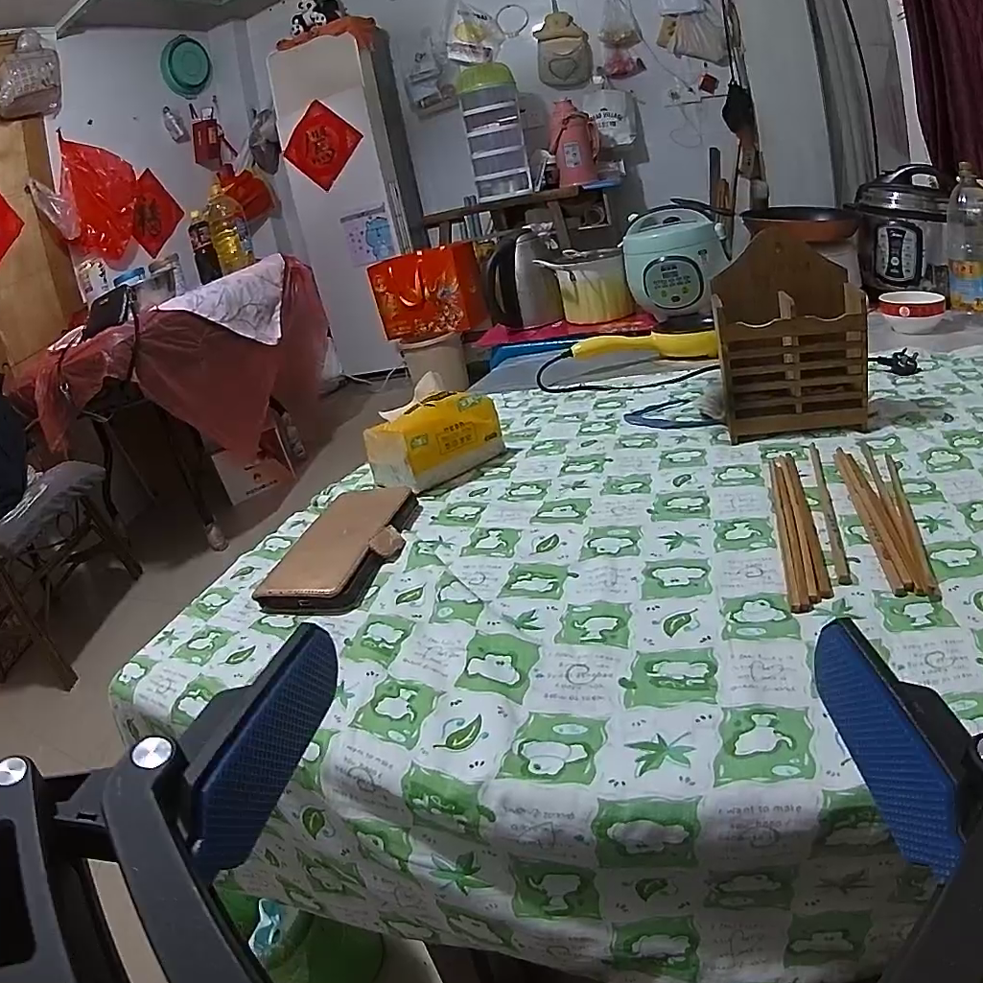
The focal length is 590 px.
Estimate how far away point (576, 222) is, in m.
2.314
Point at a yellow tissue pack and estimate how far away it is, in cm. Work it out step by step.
Position in the image: (440, 437)
Endpoints: (369, 463), (494, 404)
Span in the image = sqrt((494 - 369)^2 + (463 - 404)^2) = 138 px
Actual span: about 14.4 cm
Depth = focal length * actual span / span in the image = 590 * 14.4 / 138 = 61.6 cm
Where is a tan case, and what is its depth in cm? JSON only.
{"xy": [328, 568], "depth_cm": 40.8}
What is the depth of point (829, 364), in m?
0.519
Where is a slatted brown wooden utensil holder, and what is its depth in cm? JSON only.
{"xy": [792, 320], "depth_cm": 50.7}
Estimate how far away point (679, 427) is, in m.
0.613
